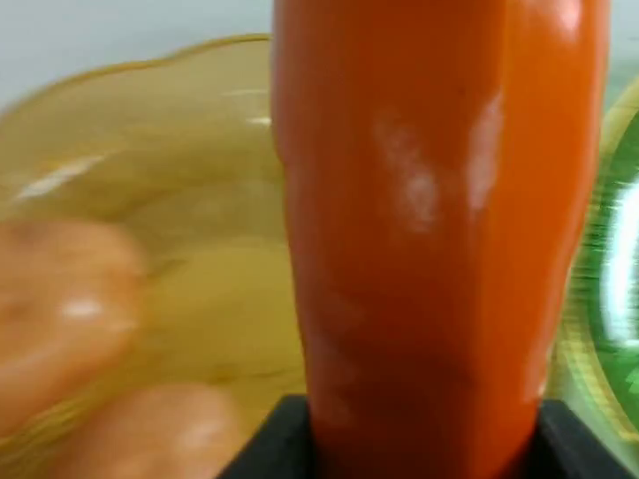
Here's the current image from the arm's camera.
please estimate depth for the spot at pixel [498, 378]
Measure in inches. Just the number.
3.8
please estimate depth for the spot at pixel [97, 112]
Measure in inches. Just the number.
12.2
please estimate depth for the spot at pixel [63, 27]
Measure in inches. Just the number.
14.3
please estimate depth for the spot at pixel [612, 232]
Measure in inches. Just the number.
12.6
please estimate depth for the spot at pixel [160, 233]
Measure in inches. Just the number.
12.5
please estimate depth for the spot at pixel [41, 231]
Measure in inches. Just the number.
11.5
